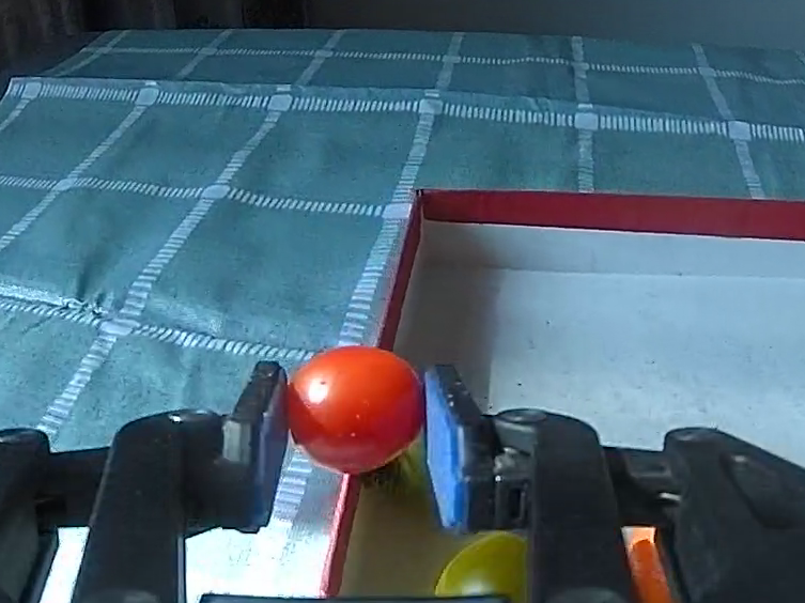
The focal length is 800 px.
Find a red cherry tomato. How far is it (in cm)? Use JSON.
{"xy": [355, 403], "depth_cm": 12.8}
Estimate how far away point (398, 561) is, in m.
0.199
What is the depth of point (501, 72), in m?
0.513
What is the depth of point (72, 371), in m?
0.274
